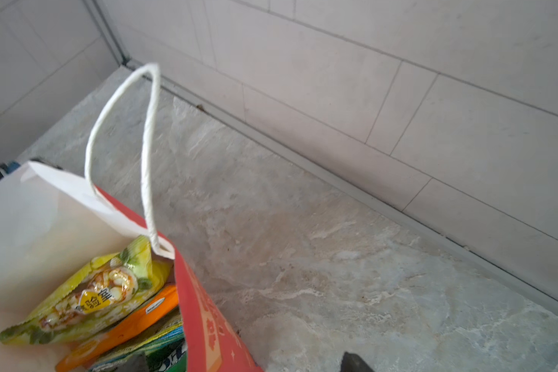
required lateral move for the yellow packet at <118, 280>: Left.
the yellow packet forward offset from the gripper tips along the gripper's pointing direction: 142 mm.
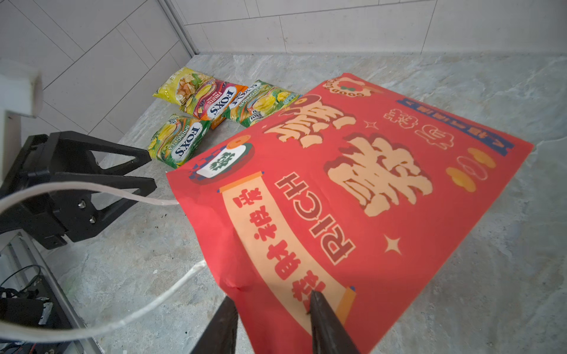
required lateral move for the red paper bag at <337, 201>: Right.
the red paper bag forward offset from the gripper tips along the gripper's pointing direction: 49 mm.
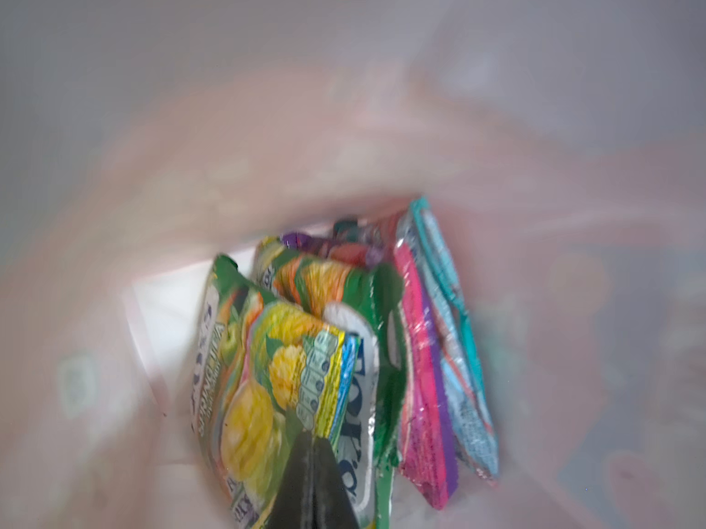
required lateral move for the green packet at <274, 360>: Left.
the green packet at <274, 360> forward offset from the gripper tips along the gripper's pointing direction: 66 mm.
